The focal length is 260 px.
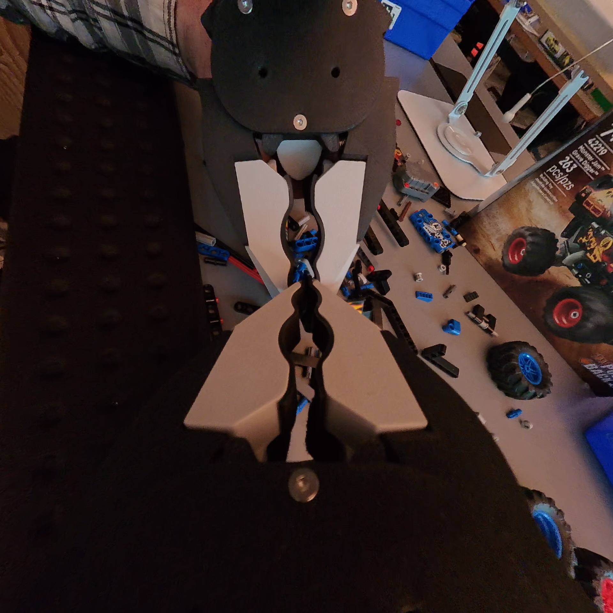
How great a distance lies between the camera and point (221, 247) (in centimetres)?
20.4

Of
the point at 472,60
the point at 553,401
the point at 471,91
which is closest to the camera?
the point at 553,401

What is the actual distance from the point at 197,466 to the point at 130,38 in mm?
273

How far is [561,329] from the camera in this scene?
298 mm

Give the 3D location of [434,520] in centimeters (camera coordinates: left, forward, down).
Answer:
(-2.2, 4.5, 3.7)

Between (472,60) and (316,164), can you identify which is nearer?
(316,164)

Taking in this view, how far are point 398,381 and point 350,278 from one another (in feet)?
0.563

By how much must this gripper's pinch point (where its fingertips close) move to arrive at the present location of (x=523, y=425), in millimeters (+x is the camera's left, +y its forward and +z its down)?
(-208, 96, 130)

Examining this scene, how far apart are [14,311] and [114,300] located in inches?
1.66

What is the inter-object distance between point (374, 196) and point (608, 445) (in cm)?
34.1

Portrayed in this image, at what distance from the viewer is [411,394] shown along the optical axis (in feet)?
0.235

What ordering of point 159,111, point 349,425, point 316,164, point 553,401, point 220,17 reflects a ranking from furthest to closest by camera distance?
point 553,401, point 159,111, point 316,164, point 220,17, point 349,425

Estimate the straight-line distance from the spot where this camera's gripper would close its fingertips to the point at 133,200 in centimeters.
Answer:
13.1

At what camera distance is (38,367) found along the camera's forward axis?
4.94 inches

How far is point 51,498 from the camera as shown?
4.36 inches

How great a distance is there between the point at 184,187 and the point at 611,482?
0.488 m

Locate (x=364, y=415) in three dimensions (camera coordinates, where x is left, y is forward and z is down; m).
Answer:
(-0.015, 0.066, 0.028)

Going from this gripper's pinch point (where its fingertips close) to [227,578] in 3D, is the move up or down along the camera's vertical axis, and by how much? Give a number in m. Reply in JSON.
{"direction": "down", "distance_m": 0.056}

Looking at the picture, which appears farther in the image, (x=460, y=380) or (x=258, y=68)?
(x=460, y=380)

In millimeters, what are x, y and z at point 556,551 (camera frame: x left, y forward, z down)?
(-180, 185, 176)

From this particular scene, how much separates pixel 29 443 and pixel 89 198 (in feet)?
0.457

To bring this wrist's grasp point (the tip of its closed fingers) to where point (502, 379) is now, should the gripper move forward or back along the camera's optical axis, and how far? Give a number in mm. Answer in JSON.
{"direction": "forward", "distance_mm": 95}

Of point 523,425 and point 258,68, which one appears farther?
point 523,425

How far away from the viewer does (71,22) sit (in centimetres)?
18.1

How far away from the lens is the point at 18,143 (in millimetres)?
163

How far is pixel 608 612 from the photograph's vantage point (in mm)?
179

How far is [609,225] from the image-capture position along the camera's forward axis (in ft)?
0.759
